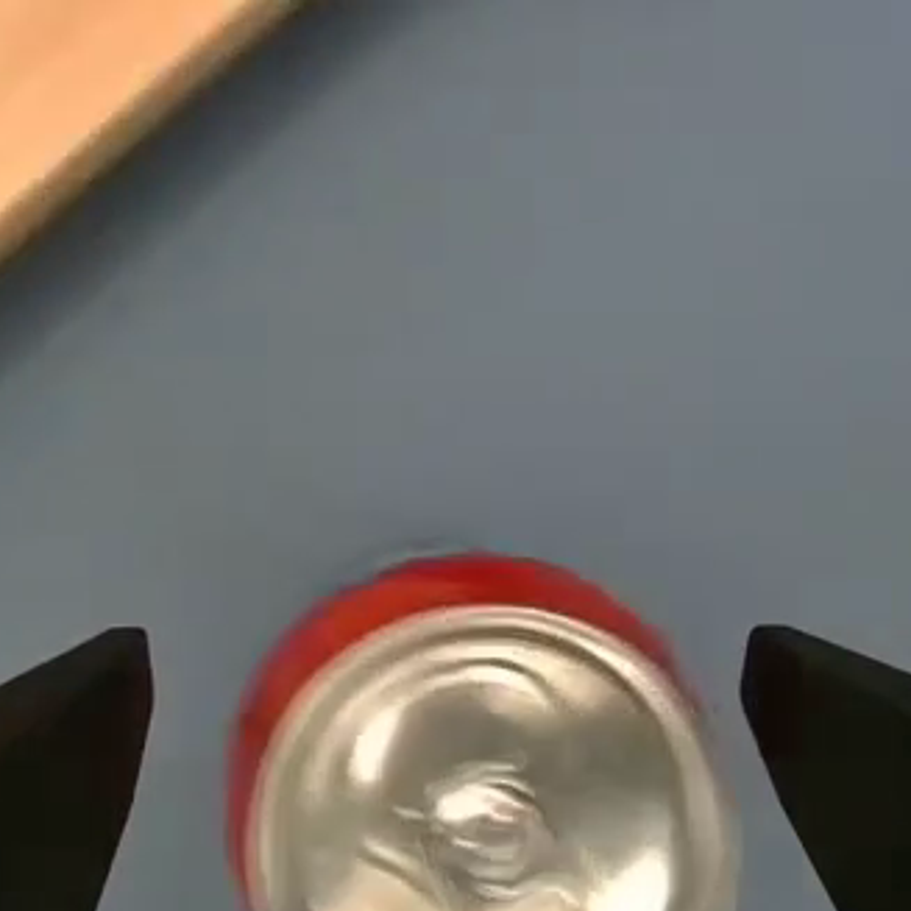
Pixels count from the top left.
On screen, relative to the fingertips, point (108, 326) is higher.
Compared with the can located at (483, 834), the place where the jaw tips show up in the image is higher.
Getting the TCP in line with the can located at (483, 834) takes 0.8cm to the right and 4.0cm down.
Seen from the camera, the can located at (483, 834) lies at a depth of 14.0cm.
